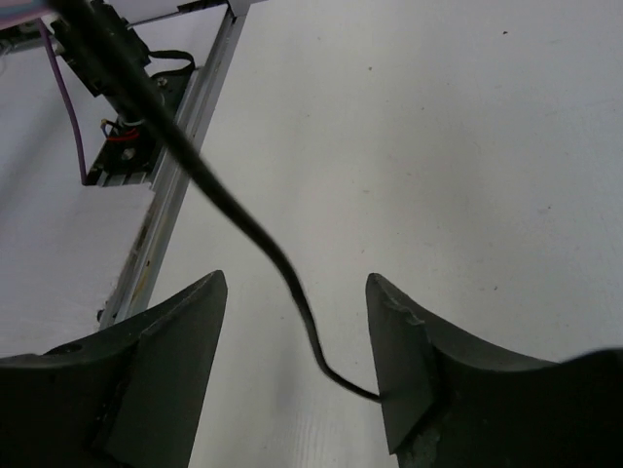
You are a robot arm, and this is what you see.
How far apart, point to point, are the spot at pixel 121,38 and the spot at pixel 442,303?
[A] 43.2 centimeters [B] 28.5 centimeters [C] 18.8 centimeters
A
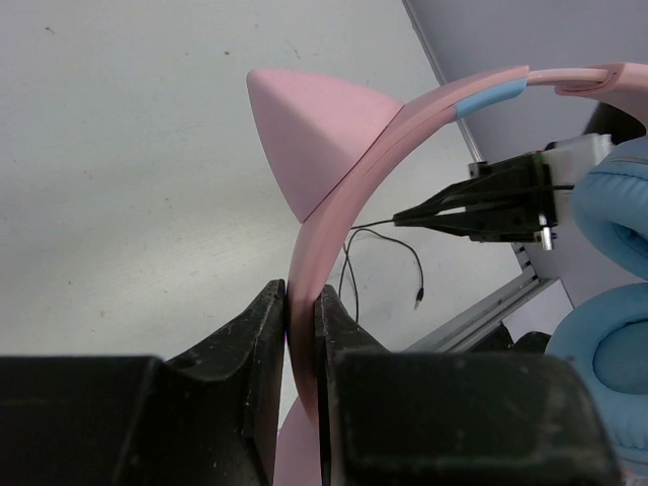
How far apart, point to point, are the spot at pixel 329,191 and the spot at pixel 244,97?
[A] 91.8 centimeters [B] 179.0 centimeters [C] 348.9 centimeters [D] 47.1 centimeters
D
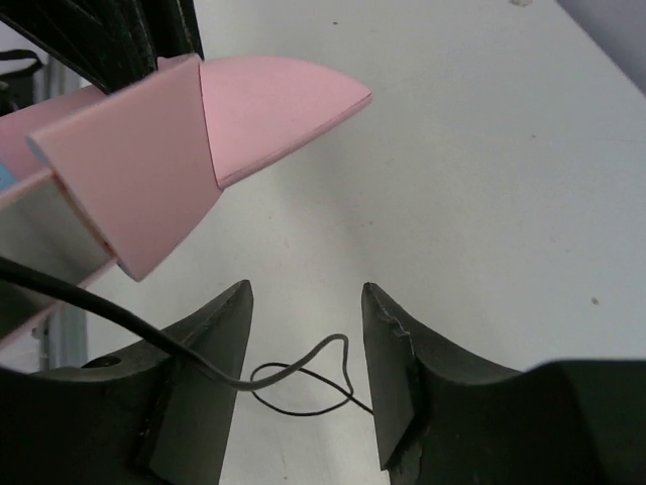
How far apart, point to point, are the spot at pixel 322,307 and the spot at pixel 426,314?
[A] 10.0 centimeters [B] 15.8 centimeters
A
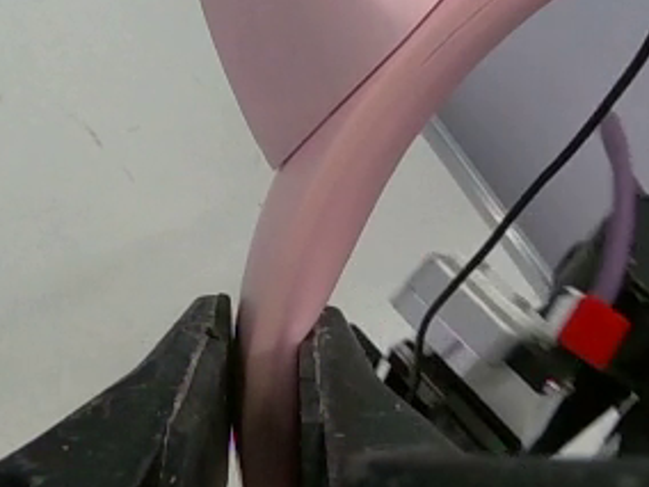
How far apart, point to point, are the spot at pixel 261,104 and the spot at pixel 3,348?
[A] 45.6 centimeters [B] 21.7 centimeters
A
